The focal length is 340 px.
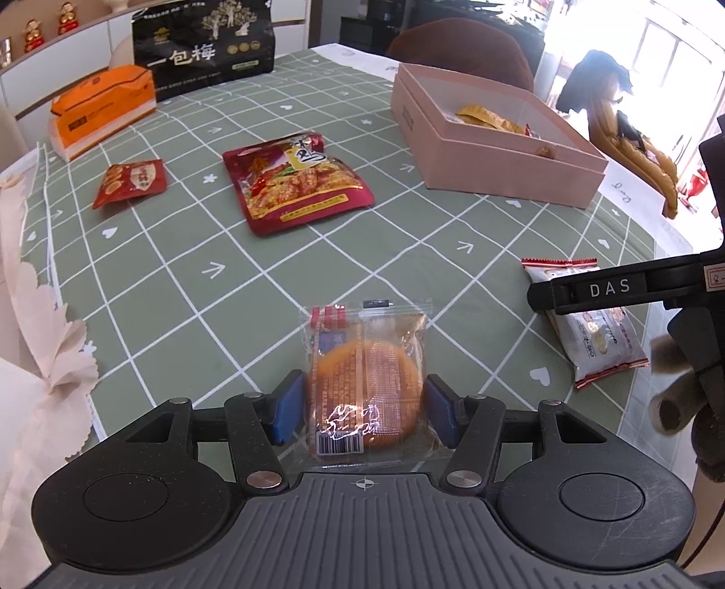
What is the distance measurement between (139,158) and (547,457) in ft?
1.306

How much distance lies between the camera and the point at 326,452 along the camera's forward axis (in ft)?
0.405

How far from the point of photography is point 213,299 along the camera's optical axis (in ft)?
0.620

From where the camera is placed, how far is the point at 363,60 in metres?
0.546

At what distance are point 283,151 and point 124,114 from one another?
28.3 cm

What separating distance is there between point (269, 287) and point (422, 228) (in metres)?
0.121

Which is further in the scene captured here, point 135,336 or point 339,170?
point 339,170

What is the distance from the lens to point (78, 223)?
0.215m

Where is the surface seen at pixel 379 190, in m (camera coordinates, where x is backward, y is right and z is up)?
(-0.272, 0.013, 0.091)

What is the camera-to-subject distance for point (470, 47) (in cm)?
82.1

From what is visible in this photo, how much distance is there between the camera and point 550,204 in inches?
11.85

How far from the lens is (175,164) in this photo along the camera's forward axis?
27.3cm

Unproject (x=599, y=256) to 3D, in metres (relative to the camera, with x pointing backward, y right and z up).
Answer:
(-0.264, 0.225, 0.041)

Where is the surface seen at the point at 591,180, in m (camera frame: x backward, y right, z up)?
(-0.278, 0.237, 0.124)

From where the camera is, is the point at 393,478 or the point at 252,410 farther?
the point at 252,410

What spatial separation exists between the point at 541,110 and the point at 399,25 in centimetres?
215.2

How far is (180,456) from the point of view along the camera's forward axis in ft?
0.202

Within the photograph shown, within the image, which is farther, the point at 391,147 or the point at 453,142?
the point at 391,147

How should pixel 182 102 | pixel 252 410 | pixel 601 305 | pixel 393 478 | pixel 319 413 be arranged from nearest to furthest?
1. pixel 393 478
2. pixel 252 410
3. pixel 319 413
4. pixel 601 305
5. pixel 182 102

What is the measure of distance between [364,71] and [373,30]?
69.86 inches

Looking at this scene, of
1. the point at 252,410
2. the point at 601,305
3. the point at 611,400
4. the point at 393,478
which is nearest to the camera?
the point at 393,478

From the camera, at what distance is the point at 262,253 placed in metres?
0.215

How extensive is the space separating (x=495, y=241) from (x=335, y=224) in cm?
12.5
